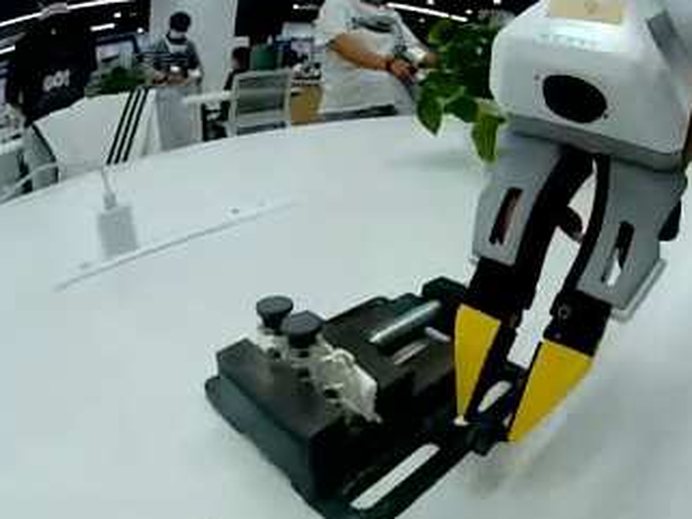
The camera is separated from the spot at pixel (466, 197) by 0.626 metres.
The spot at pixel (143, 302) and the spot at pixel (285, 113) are 3.253 metres apart.
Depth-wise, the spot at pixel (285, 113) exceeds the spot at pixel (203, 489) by 3.197 metres.
